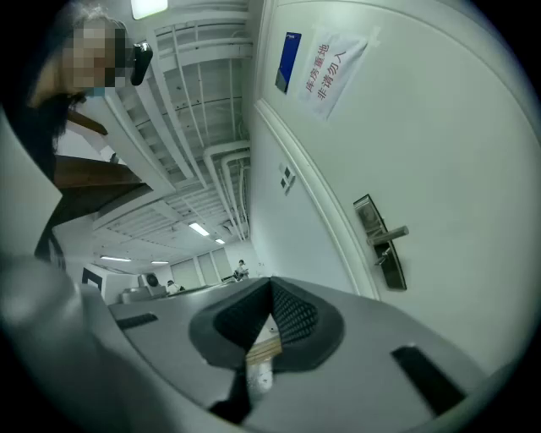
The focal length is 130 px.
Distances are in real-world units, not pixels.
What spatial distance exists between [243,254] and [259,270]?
697 mm

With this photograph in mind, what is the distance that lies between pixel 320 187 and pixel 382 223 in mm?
283

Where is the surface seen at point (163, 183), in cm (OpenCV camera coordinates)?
(-140.7, -41.3, 136.6)

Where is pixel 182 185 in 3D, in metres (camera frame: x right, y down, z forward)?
(-1.242, -0.417, 1.564)

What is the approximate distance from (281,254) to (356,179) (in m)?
1.31

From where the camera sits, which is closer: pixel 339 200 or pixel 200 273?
pixel 339 200

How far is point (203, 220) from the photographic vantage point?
283.6cm

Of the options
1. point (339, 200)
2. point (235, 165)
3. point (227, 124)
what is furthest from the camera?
point (235, 165)

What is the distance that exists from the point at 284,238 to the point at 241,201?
1436 millimetres

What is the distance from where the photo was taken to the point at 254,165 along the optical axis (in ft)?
4.46

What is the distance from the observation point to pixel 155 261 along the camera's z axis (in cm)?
312.0

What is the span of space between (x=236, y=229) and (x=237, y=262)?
3.408 feet

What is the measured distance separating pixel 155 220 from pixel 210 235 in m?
1.60

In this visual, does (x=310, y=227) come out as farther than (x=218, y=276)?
No

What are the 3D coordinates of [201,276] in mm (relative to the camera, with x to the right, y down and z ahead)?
(-2151, 1931, 3481)

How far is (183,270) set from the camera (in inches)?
142.69

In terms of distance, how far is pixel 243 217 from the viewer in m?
3.13

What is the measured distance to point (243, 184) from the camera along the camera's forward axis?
1995 mm

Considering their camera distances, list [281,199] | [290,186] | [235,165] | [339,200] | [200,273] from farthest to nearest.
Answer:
[200,273] → [235,165] → [281,199] → [290,186] → [339,200]

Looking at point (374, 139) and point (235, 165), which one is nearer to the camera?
point (374, 139)

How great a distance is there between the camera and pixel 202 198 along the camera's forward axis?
7.514 feet

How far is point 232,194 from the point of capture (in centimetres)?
206.0

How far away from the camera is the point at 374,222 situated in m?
0.32
